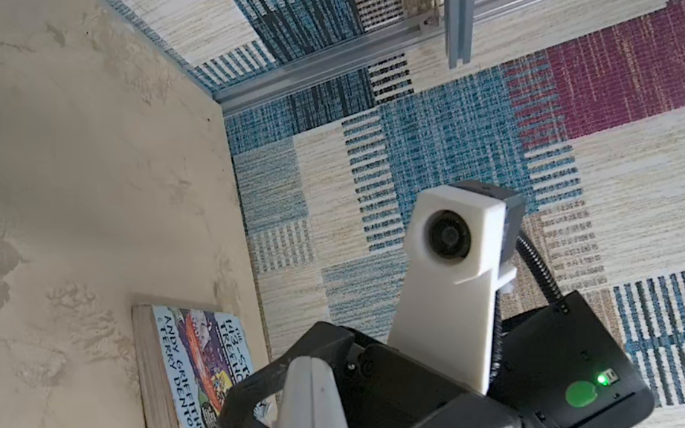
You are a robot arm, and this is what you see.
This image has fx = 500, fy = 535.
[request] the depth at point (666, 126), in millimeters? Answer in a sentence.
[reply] The range from the camera to point (666, 126) is 728 mm.
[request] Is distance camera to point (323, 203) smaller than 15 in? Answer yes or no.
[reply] No.
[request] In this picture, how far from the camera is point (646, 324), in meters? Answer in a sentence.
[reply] The depth of point (646, 324) is 0.694 m.
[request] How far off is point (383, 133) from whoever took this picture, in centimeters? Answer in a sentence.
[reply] The distance from the camera to point (383, 133) is 81.8 cm.
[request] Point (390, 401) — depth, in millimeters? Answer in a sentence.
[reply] The camera sees point (390, 401) at a depth of 218 mm.
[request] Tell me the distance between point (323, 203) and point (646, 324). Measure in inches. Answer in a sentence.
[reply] The segment joining point (323, 203) and point (646, 324) has a length of 19.3 in.
